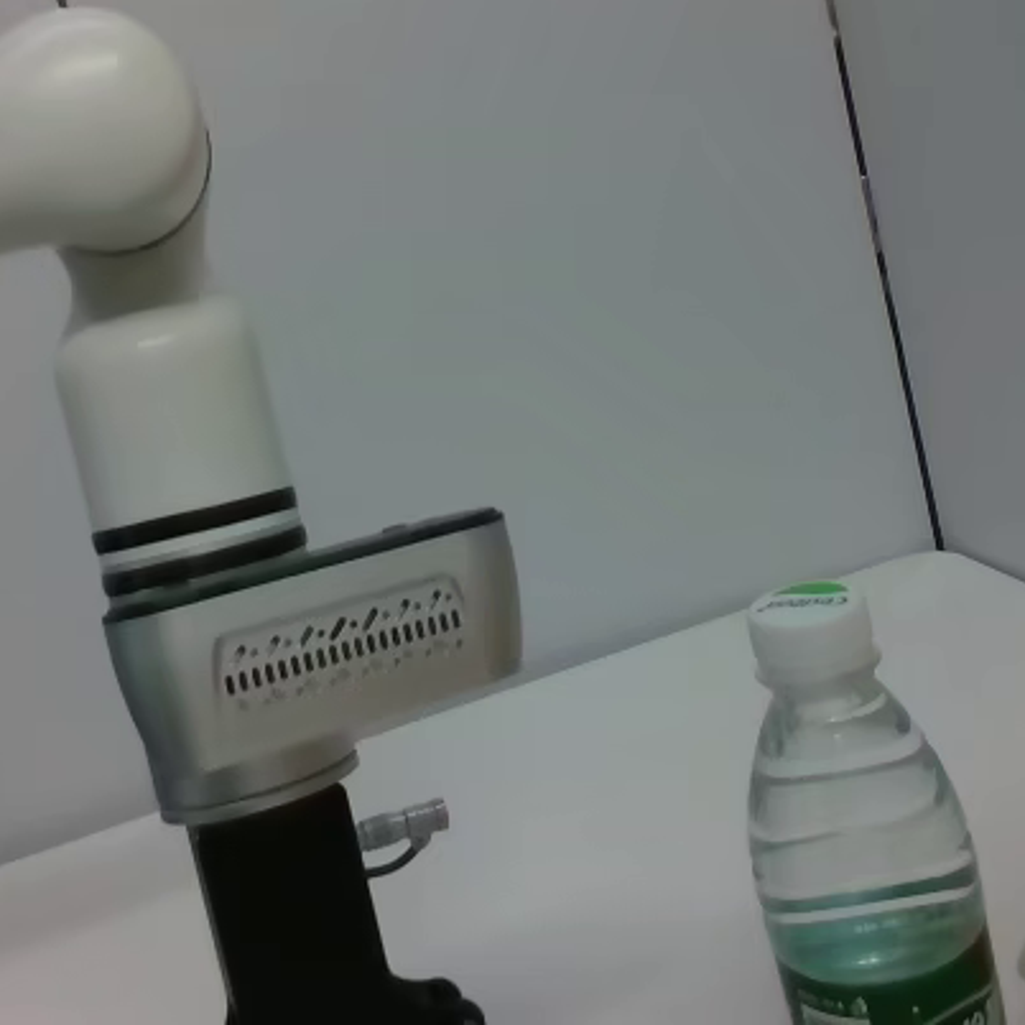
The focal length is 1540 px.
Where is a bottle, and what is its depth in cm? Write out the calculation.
Location: (855, 847)
Edge pixels: (748, 831), (954, 795)
Size in the image = √((954 - 748)² + (831 - 795)²) = 209 px
True size ≈ 5.7 cm
Depth = focal length × true size / size in the image = 1540 × 5.7 / 209 = 42.0 cm
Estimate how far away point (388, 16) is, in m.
0.797
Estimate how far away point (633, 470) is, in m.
0.880
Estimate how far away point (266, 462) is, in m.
0.419
